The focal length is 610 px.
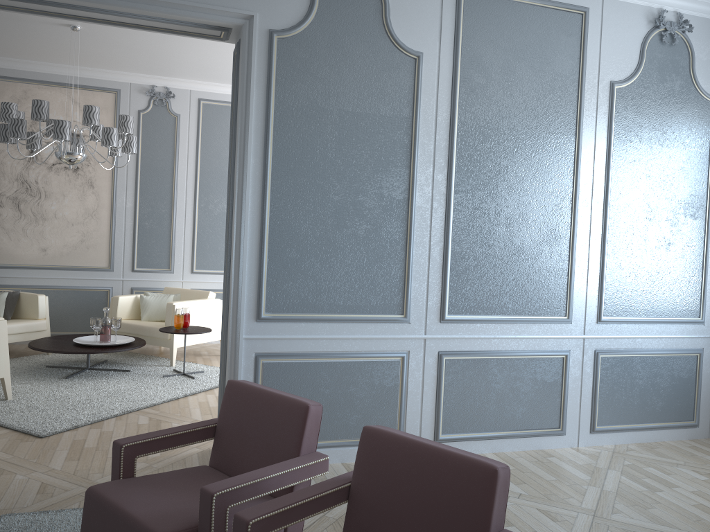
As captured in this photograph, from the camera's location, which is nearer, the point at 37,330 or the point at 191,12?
the point at 191,12

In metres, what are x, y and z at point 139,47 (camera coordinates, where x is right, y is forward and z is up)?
(-1.85, 5.29, 1.79)

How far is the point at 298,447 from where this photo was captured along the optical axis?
6.46ft

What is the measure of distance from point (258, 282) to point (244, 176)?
1.74ft

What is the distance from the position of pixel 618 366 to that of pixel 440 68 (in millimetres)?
2073

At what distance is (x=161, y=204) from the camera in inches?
250

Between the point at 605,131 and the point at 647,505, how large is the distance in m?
2.06

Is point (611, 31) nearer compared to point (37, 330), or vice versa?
point (611, 31)

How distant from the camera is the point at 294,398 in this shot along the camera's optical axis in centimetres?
205

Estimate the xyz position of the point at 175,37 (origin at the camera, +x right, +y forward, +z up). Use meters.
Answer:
(-1.46, 4.99, 1.77)

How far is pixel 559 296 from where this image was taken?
358 cm

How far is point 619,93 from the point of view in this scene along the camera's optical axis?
366 cm

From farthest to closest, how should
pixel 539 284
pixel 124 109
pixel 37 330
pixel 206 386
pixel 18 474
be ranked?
1. pixel 124 109
2. pixel 37 330
3. pixel 206 386
4. pixel 539 284
5. pixel 18 474

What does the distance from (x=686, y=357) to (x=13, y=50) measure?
5.99 m

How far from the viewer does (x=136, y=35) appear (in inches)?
196

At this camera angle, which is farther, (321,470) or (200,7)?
(200,7)

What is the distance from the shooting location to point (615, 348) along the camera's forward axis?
12.2ft

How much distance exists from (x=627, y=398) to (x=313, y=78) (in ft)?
8.71

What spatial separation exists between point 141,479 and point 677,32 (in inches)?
151

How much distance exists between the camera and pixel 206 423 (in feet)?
7.41

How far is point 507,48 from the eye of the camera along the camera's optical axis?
11.2 ft

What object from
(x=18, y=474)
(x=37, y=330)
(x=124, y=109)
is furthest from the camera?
(x=124, y=109)

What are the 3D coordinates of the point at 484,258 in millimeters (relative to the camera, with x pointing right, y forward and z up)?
(720, 3425, -15)
